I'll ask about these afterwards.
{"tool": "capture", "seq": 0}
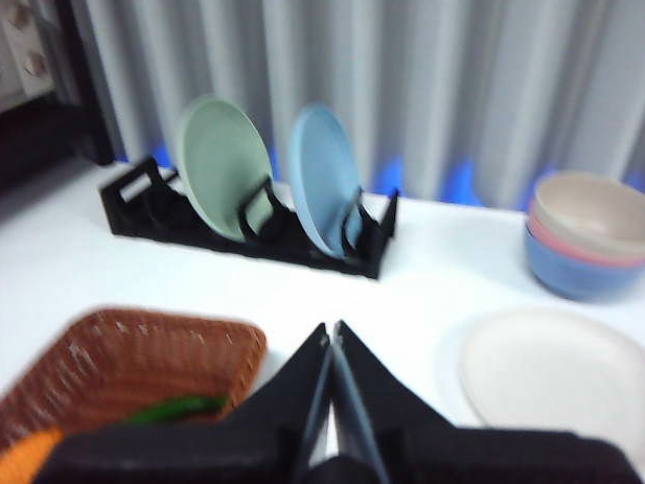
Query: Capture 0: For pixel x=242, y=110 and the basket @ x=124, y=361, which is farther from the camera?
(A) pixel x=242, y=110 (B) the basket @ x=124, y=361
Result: (A) pixel x=242, y=110
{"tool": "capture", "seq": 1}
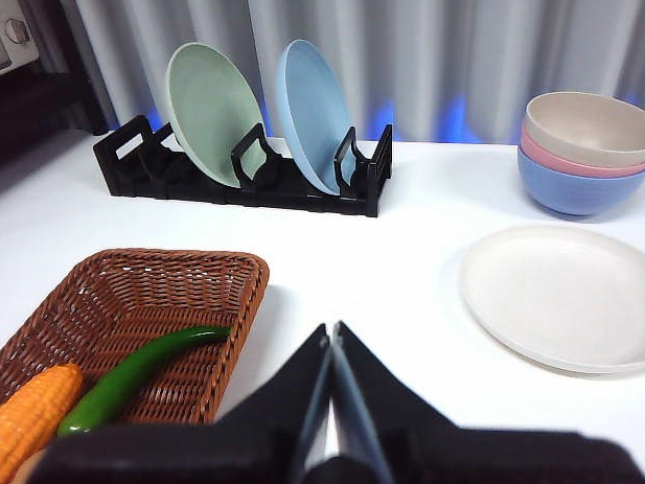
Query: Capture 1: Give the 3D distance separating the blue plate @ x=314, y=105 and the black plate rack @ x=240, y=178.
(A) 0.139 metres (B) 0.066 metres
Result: (A) 0.139 metres
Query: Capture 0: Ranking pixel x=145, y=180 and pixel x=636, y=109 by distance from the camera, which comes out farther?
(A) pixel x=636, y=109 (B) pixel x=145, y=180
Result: (B) pixel x=145, y=180
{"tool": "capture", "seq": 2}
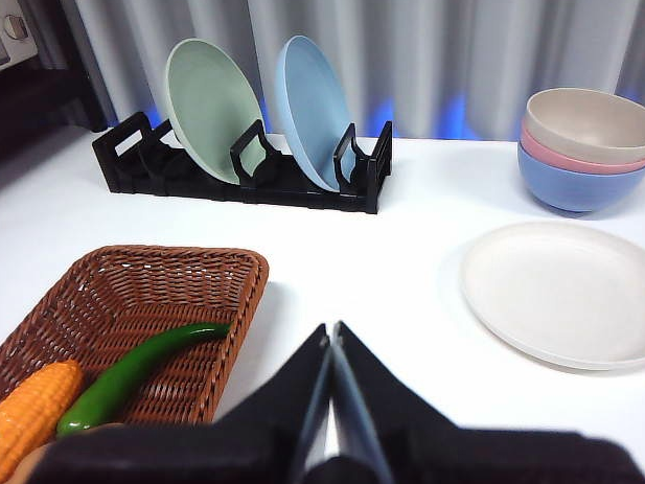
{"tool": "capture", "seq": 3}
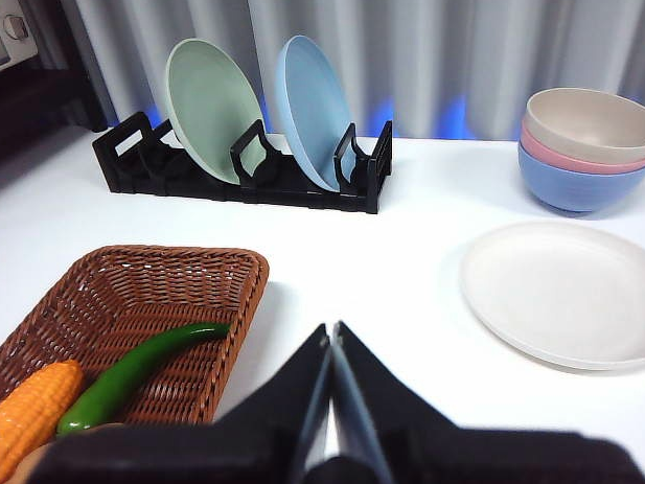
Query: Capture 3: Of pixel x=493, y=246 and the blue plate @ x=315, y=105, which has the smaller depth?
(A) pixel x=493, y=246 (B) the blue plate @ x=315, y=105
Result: (A) pixel x=493, y=246
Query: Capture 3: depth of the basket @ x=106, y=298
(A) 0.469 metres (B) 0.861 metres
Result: (A) 0.469 metres
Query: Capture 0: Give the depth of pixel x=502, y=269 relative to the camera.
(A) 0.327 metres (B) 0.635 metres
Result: (B) 0.635 metres
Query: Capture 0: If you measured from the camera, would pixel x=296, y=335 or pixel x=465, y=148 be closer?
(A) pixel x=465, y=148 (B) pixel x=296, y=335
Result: (B) pixel x=296, y=335
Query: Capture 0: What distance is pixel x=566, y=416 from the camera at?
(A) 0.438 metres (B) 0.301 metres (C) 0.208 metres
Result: (A) 0.438 metres
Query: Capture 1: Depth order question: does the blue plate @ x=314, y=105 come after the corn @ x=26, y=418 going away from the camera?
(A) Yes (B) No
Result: (A) Yes
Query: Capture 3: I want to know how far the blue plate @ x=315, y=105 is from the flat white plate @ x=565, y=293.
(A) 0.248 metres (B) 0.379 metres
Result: (B) 0.379 metres
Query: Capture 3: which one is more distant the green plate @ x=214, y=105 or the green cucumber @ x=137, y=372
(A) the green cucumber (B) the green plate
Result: (B) the green plate
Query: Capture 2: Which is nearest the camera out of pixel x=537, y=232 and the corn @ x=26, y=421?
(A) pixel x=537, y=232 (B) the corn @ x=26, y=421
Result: (B) the corn @ x=26, y=421
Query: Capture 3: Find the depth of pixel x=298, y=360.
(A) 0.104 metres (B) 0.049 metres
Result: (A) 0.104 metres
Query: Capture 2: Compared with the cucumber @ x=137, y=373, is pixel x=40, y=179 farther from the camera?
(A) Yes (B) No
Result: (A) Yes
